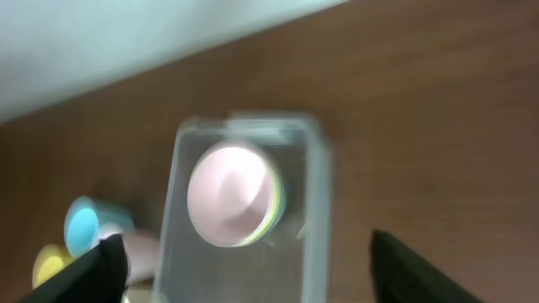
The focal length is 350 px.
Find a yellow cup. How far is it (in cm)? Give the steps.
Pixel: (53, 259)
Endpoints: (32, 273), (64, 249)
Span in the image = √((64 − 32)² + (273 − 249)²) = 40 px
Real span ≈ 6.7 cm
Depth = focal length × real span / span in the image = 350 × 6.7 / 40 = 58.6 cm
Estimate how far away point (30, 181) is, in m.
0.794
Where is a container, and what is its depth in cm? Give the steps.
Pixel: (259, 280)
Endpoints: (164, 211), (328, 220)
Span in the image = √((328 − 164)² + (220 − 211)²) = 164 px
Real span ≈ 20.3 cm
Depth = focal length × real span / span in the image = 350 × 20.3 / 164 = 43.3 cm
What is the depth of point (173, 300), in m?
0.453
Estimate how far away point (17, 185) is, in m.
0.821
